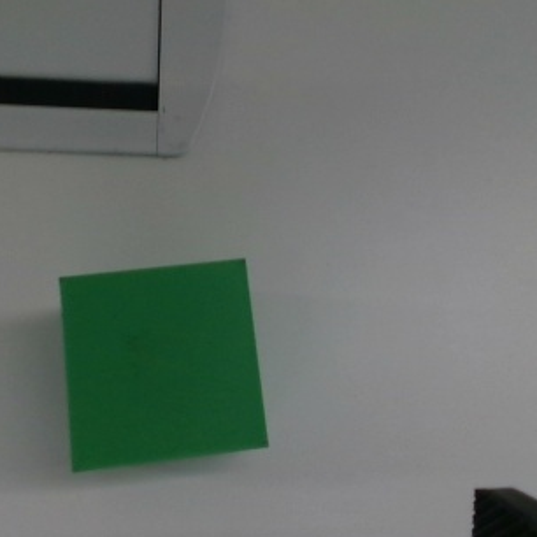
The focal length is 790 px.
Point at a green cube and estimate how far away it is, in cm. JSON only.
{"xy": [157, 322], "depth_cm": 21.1}
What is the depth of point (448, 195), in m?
0.265
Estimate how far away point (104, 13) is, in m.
0.276
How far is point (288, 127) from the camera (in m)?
0.270
